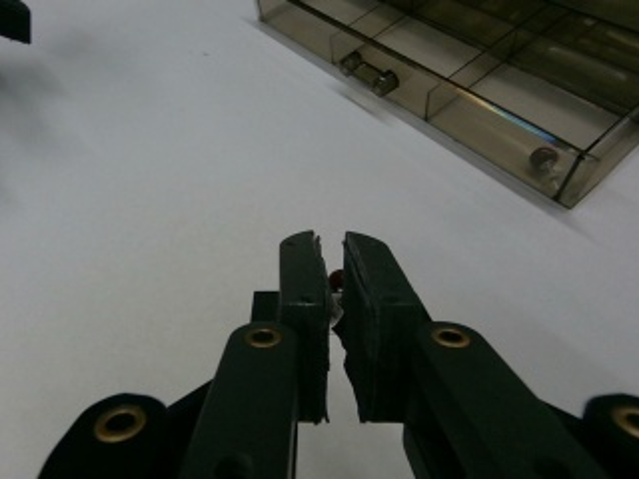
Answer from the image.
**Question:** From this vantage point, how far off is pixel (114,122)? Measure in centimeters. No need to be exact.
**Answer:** 25 cm

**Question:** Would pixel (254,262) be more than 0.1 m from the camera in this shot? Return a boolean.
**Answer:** True

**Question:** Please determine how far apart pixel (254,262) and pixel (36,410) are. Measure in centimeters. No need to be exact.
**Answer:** 10 cm

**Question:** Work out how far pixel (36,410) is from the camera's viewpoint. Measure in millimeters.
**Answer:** 159 mm

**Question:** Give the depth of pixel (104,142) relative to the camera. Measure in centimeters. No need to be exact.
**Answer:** 24 cm

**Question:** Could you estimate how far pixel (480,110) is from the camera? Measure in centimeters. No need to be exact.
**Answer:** 19 cm

